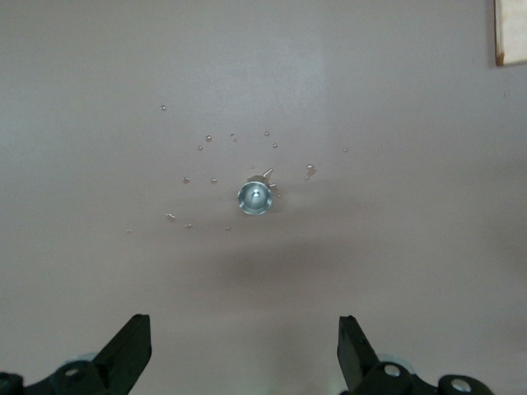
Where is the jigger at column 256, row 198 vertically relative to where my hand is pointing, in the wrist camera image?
up by 39 mm
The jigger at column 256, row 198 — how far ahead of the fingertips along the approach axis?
299 mm
